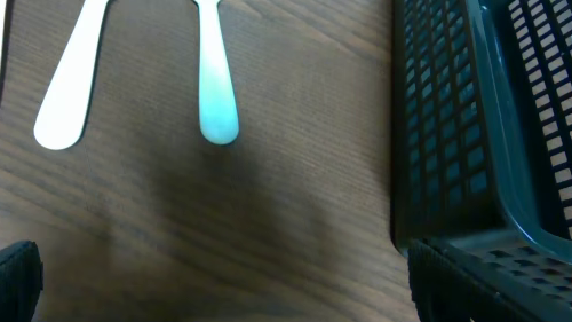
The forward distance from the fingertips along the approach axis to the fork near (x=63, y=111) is 0.108 metres.
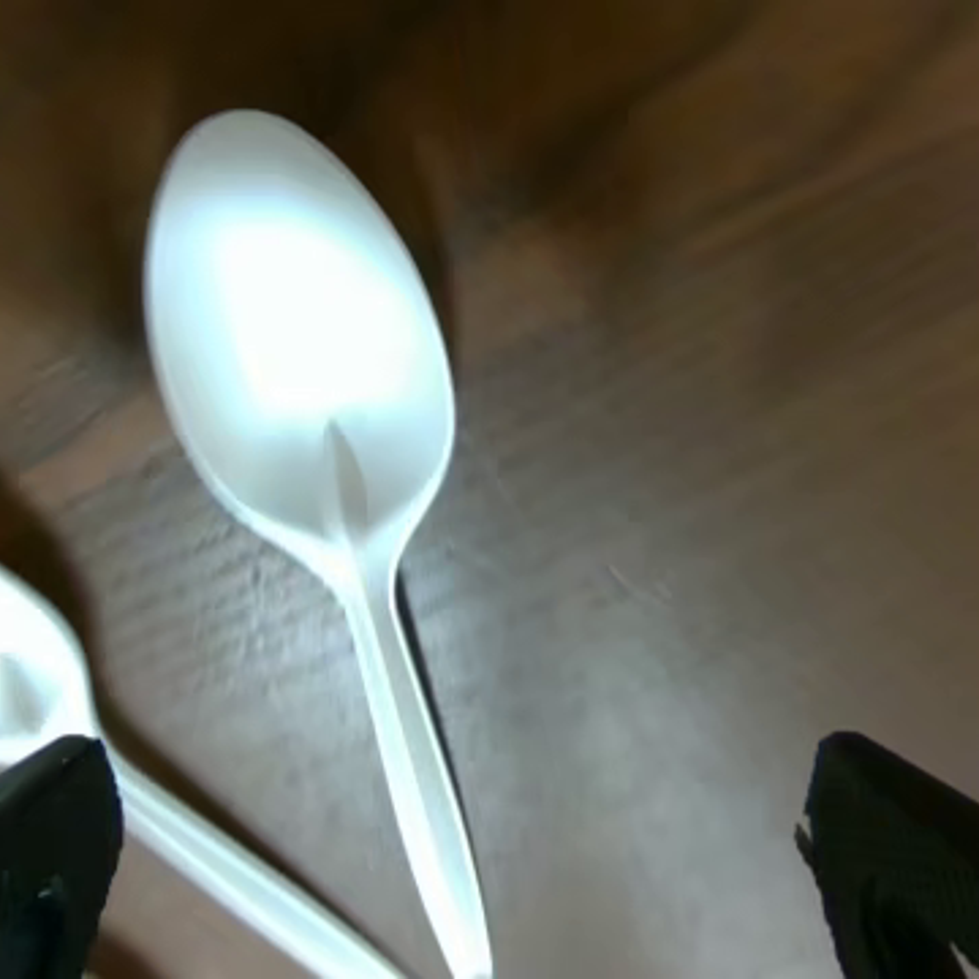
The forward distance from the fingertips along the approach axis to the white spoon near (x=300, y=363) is 0.046 metres.
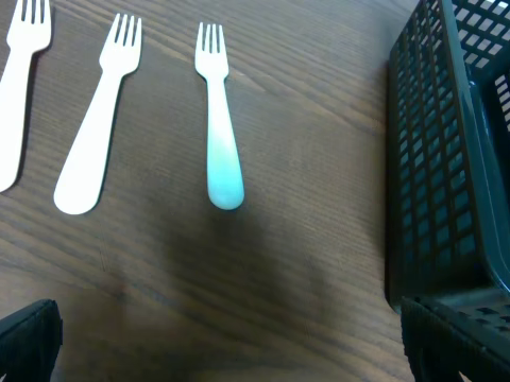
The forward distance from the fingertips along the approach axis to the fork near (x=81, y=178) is 0.108 metres.
